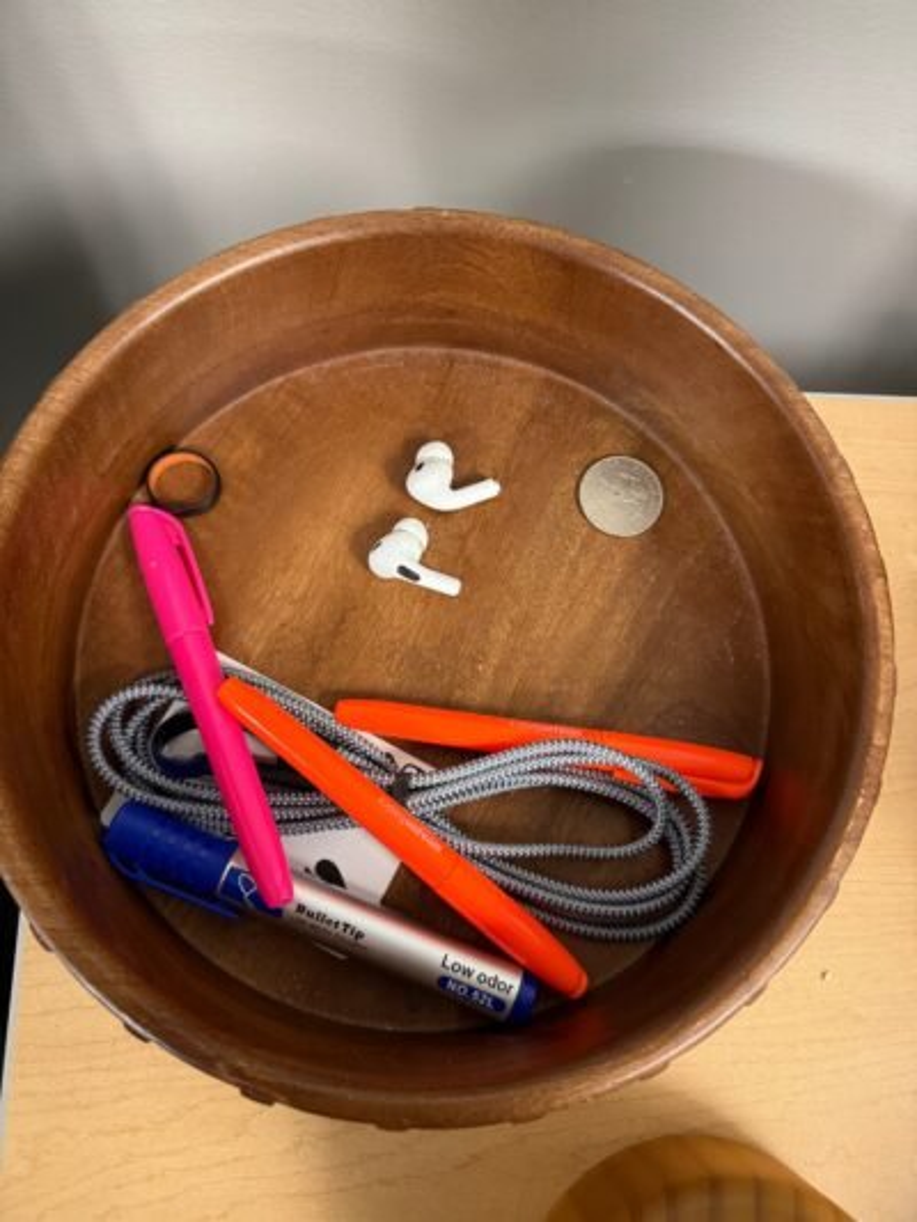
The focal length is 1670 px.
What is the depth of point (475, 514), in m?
0.528
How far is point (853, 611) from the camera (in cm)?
46.8
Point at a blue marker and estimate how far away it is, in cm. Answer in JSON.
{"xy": [315, 913], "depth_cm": 47.0}
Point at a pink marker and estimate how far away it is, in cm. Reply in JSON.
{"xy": [202, 688], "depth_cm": 48.1}
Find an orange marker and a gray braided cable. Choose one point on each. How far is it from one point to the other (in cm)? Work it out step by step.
Orange marker: pixel (519, 732), depth ≈ 49.2 cm
Gray braided cable: pixel (436, 803), depth ≈ 48.3 cm
Difference in the image plane ≈ 3.1 cm
Depth difference = 49.2 − 48.3 = 0.9 cm
Distance = √(difference in the image plane² + depth difference²) = √(3.1² + 0.9²) = 3.2 cm
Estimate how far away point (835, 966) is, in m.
0.523
